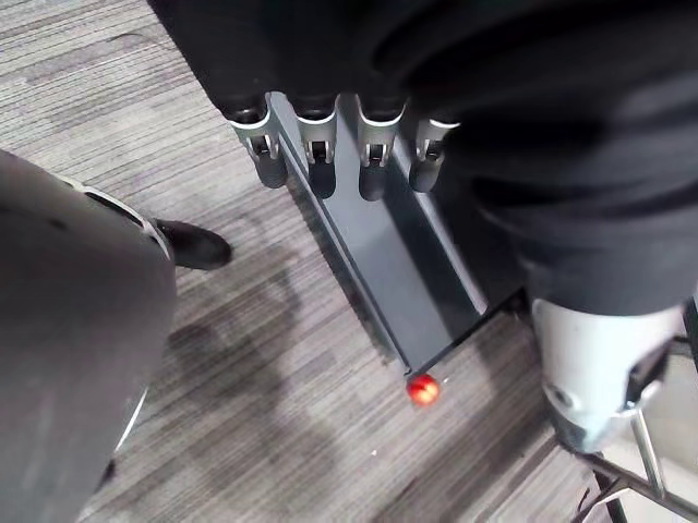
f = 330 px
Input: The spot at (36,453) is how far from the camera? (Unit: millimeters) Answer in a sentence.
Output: From the lens, the spot at (36,453) is about 108 millimeters away.
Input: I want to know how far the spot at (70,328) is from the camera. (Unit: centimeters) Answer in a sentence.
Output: The spot at (70,328) lies at roughly 12.0 centimeters from the camera.
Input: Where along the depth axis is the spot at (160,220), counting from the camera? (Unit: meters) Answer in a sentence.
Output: The distance between the lens and the spot at (160,220) is 0.497 meters.
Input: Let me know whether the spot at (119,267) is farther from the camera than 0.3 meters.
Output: no
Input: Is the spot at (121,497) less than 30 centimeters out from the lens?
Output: no
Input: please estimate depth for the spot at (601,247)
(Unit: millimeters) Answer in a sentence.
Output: The distance from the camera to the spot at (601,247) is 66 millimeters.
